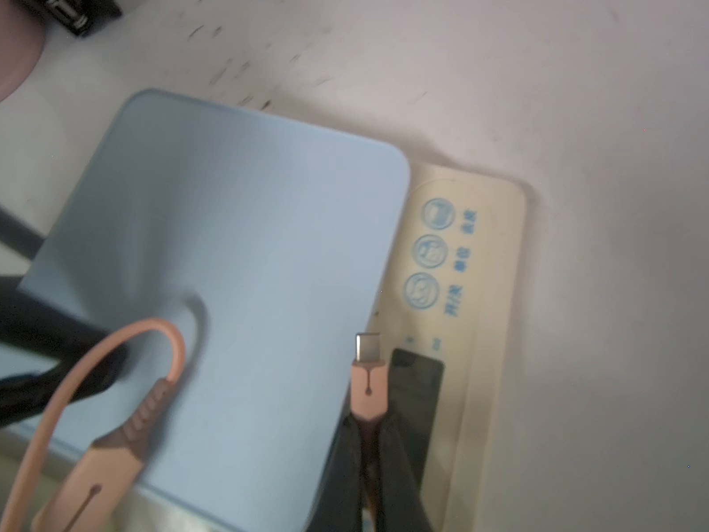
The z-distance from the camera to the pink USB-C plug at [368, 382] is 8.5 centimeters.
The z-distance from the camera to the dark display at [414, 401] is 11.5 centimeters.
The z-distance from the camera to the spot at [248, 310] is 11.2 centimeters.
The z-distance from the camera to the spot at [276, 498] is 9.5 centimeters.
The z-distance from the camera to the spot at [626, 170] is 12.9 centimeters.
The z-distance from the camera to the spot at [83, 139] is 16.9 centimeters.
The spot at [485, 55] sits 15.2 centimeters from the camera.
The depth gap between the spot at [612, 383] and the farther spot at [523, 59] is 4.0 centimeters.
